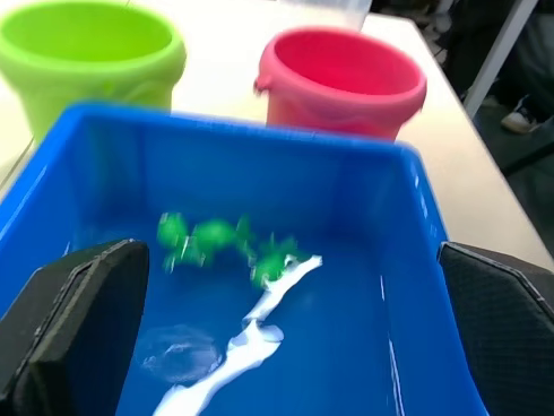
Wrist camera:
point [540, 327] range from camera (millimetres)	63
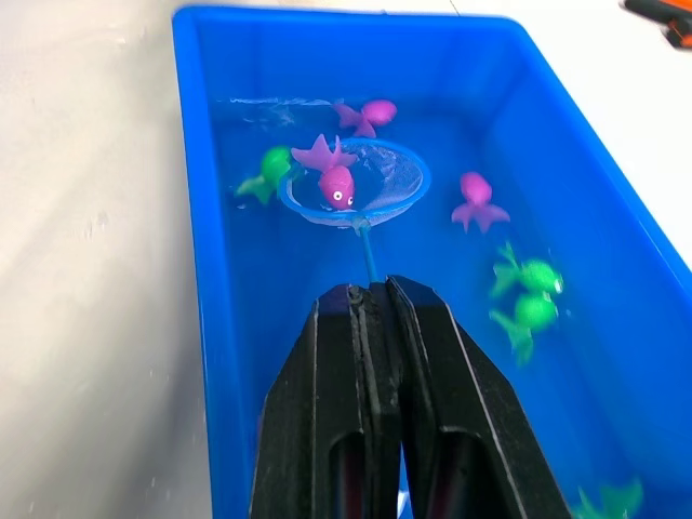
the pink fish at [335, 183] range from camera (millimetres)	202
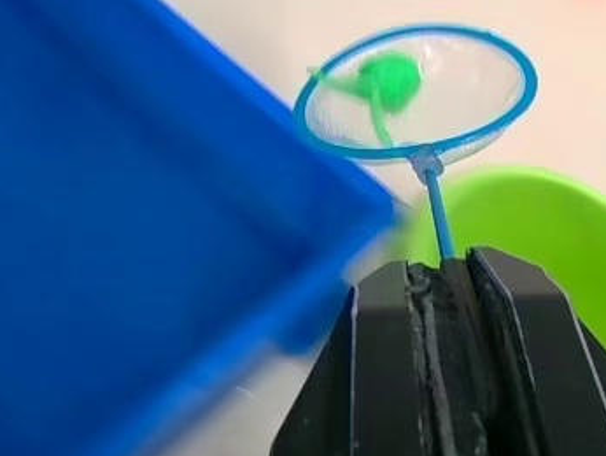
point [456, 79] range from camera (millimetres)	201
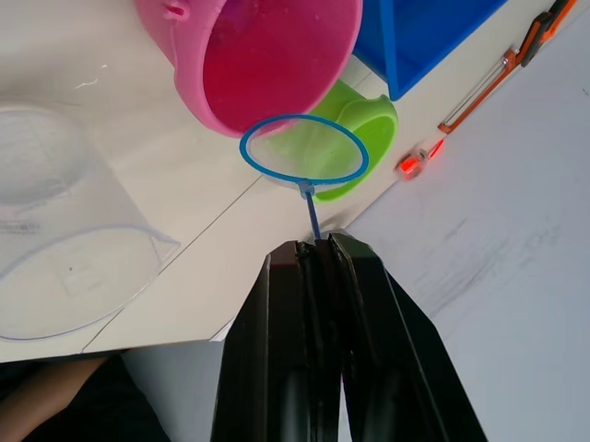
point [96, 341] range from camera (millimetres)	463
